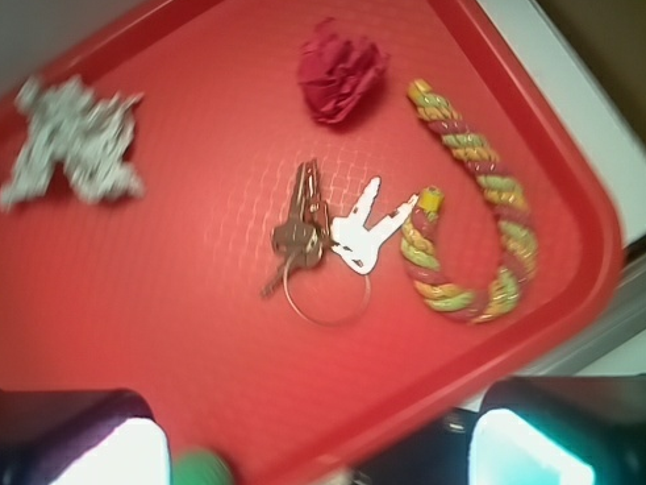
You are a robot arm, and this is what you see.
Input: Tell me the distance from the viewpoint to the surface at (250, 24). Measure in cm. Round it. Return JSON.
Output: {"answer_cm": 28}
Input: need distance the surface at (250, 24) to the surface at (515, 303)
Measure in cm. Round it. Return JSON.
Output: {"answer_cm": 23}
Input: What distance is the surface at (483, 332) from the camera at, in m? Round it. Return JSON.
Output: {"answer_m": 0.24}
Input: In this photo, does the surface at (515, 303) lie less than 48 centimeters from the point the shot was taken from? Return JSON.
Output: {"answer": true}
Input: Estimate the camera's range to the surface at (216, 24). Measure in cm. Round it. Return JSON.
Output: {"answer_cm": 28}
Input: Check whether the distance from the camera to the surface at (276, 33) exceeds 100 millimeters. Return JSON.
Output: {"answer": true}
